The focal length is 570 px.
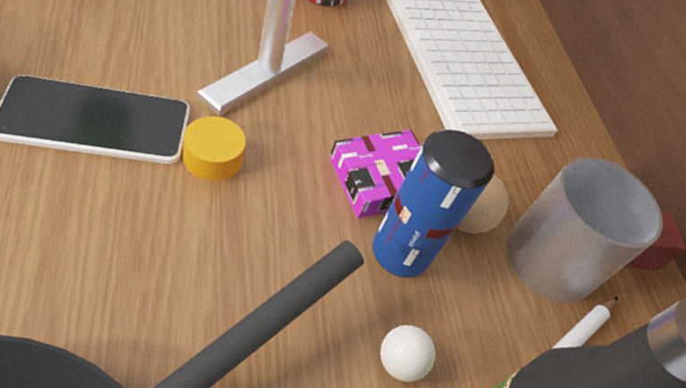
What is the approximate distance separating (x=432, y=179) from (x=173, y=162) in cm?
23.3

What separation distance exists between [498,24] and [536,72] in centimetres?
9.2

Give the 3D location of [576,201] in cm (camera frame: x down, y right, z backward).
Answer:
(0.7, 21.6, -52.9)

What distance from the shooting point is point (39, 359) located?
0.345m

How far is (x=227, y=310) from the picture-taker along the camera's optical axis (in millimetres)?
430

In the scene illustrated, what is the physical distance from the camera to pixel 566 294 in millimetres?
496

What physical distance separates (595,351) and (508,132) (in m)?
0.367

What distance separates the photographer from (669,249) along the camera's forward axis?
52.4 cm

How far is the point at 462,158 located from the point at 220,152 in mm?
206

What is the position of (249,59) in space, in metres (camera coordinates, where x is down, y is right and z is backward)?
(-0.140, -0.097, -0.598)

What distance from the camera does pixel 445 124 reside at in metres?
0.603

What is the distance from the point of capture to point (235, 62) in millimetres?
590

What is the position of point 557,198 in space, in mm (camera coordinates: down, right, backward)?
(4, 172, -458)

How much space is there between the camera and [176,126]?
512mm

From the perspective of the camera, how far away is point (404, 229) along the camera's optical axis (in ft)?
1.424

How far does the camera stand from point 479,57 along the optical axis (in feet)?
2.193
